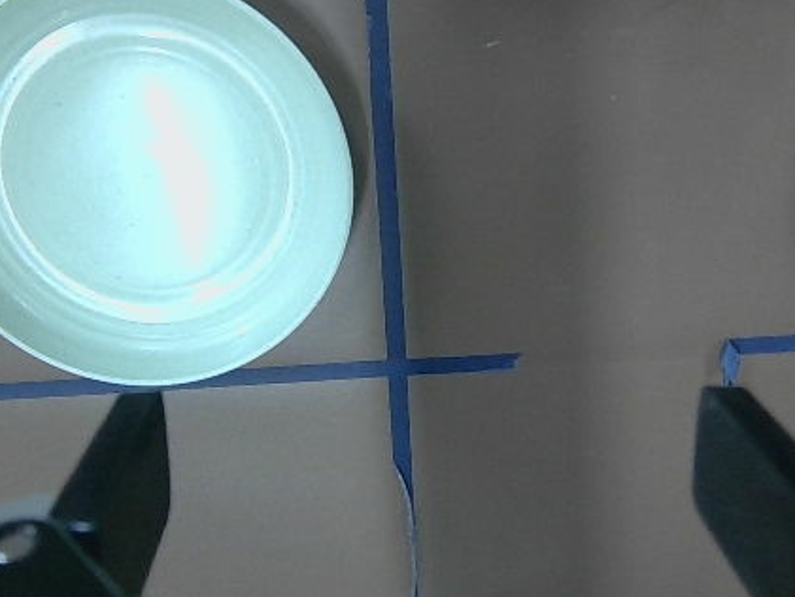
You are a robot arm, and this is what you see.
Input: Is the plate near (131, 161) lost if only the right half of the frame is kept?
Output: Yes
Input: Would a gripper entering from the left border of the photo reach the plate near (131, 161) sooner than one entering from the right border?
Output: Yes
